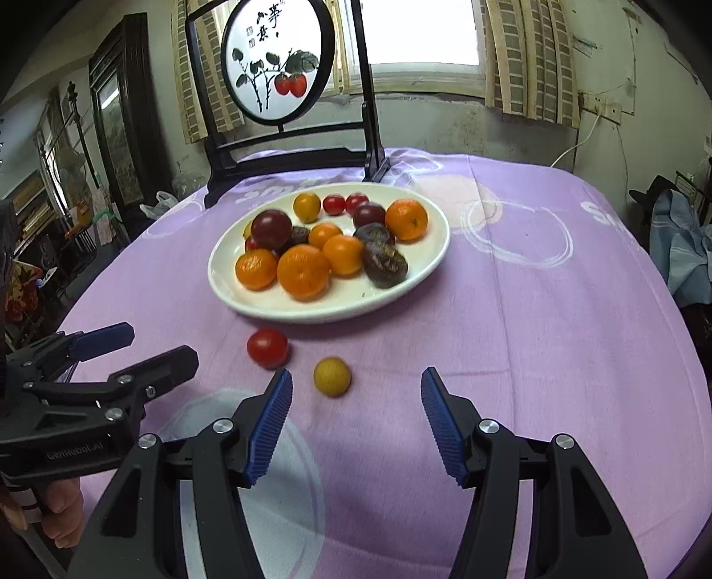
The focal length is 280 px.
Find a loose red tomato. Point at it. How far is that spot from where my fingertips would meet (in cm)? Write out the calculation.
Where the fingertips would meet: pixel (359, 378), depth ≈ 12.9 cm
Loose red tomato: pixel (266, 348), depth ≈ 18.7 cm
Forward = object depth - fingertip depth = 18.7 - 12.9 = 5.8 cm
Right of the fingertips ≈ -6.6 cm
Down from the fingertips ≈ -0.5 cm
Distance = sqrt(forward^2 + right^2 + down^2) = sqrt(5.8^2 + (-6.6)^2 + (-0.5)^2) = 8.8 cm
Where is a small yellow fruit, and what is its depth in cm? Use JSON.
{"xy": [331, 377], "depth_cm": 17.4}
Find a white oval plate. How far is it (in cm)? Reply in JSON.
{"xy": [222, 285], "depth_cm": 24.1}
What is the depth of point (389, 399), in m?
0.176
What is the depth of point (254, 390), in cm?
18.9
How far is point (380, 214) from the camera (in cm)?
28.4
